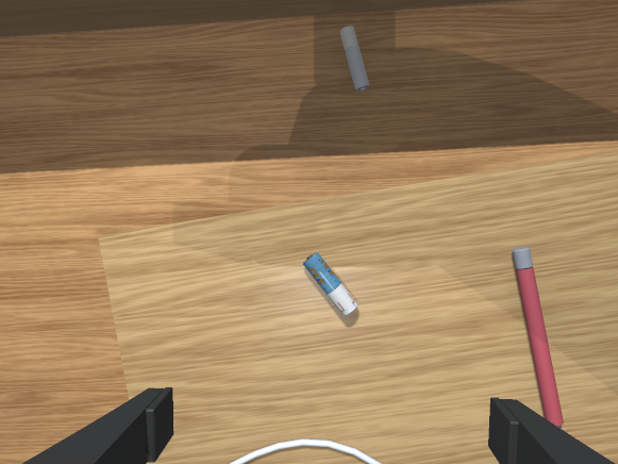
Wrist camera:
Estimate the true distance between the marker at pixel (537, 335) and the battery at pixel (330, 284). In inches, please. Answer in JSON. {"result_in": 6.1}
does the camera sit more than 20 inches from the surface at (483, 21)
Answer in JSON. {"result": false}
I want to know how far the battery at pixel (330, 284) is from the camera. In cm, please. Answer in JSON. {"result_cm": 32.5}
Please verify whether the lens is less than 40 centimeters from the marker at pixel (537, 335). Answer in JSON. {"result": true}
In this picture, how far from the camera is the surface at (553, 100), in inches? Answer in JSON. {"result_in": 12.8}
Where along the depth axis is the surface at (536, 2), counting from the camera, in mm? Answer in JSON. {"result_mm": 323}
